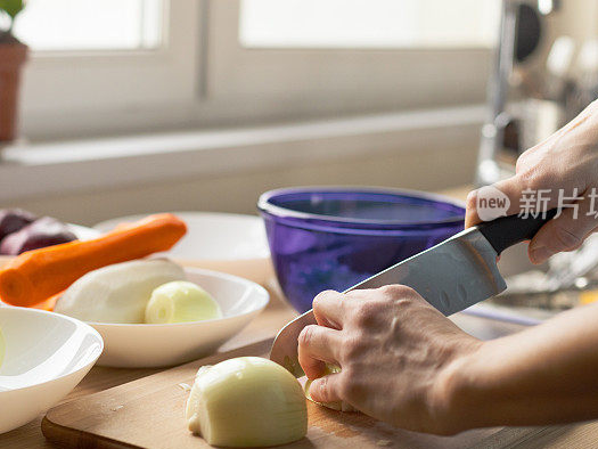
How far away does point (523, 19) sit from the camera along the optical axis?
1.60 m

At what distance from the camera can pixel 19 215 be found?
105 cm

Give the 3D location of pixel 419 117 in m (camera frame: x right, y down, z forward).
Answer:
(0.24, -0.21, 2.07)

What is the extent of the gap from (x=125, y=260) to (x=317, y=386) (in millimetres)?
302

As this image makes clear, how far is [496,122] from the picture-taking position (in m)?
1.62

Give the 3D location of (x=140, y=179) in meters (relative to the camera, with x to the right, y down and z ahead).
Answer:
(-0.22, -0.06, 1.43)

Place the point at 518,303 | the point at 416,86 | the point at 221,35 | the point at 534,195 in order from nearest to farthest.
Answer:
1. the point at 534,195
2. the point at 518,303
3. the point at 221,35
4. the point at 416,86

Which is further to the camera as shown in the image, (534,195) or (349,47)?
(349,47)

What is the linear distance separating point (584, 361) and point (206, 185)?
1070 mm

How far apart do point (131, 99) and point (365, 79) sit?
61 cm

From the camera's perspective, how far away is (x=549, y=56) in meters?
2.52

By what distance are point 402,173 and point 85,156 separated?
0.77 metres

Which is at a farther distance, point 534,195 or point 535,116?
point 535,116

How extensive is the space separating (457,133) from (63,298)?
1.27 m

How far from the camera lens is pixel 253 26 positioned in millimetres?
1849

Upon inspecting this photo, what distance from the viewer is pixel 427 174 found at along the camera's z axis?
204cm

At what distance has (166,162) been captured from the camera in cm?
146

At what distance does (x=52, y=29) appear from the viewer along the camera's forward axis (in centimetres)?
153

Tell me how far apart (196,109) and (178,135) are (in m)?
0.10

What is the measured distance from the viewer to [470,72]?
2.37m

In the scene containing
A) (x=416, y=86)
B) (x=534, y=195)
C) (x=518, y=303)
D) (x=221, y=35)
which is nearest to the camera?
(x=534, y=195)

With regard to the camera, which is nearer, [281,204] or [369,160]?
[281,204]

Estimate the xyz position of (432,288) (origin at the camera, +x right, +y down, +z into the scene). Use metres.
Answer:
(0.10, 0.05, 0.81)
